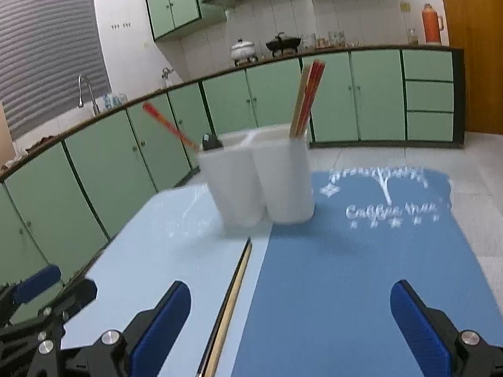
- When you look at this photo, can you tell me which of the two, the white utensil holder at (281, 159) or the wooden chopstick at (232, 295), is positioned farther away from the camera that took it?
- the white utensil holder
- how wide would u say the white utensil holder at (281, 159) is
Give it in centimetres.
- approx. 6.6 centimeters
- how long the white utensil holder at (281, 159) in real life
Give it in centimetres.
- approx. 14.1 centimeters
